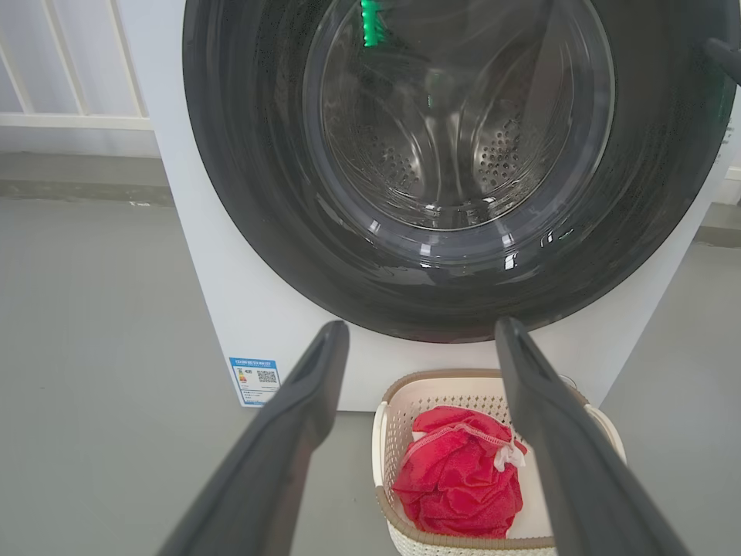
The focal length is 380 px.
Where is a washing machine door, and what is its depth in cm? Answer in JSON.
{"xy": [251, 193], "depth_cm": 36.4}
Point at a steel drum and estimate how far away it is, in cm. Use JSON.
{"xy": [459, 147], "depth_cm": 40.3}
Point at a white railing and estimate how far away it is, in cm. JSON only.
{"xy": [28, 120], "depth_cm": 106.1}
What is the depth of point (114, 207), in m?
1.190
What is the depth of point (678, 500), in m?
0.527
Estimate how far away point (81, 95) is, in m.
1.039
